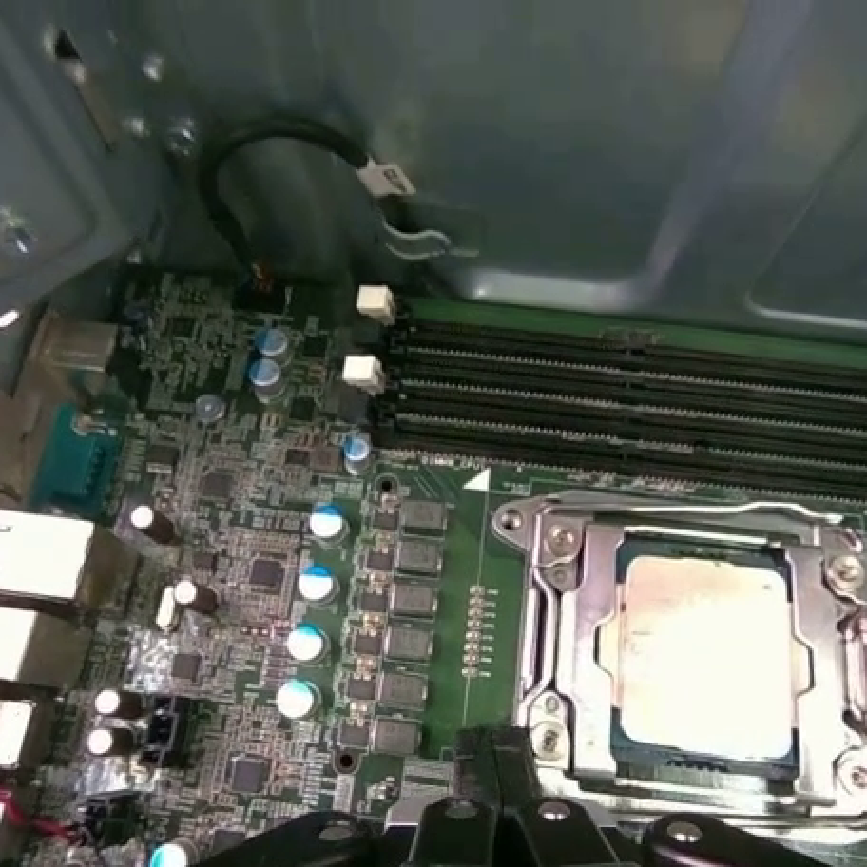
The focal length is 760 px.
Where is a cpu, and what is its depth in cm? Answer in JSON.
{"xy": [700, 645], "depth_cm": 17.5}
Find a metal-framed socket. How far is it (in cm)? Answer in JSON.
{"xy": [573, 656], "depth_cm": 17.6}
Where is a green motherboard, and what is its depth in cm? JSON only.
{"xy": [259, 569], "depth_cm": 18.7}
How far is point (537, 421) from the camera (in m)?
0.20
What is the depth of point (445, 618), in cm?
18.5
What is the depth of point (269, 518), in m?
0.19
